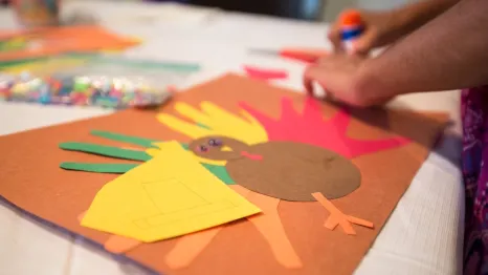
Where along the depth axis is the paper turkey craft at (249, 166), counting from the camera? (in mm) Just the number.
515
Could you work out the distance between point (88, 178) and point (41, 202)? (in mm) Just the number.
39
Estimate depth: the construction paper scrap at (165, 198). (in mm) Just the number.
462
what is distance between the green paper strip at (106, 151) and the brown construction paper at (294, 171)
(in mm) Just the number.
144
What's the 3D distance the paper turkey craft at (249, 166) to the construction paper scrap at (165, 198)? (in mm) Just the number.
81
Estimate how far from the lens the green paper strip at (106, 151) is. (in mm) Just the number.
516
Report the point-to-point distance between the glue stick at (351, 28) and point (487, 202). (in mm) Just the number.
269
